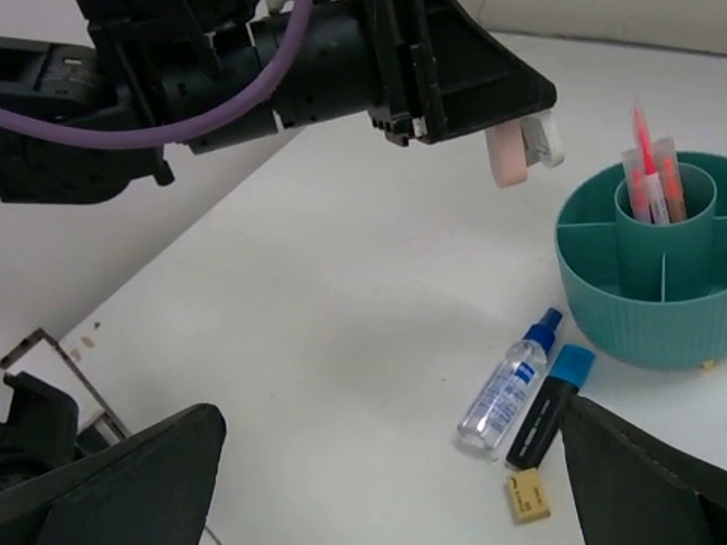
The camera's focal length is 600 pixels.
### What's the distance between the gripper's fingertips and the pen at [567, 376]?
32.1 centimetres from the fingertips.

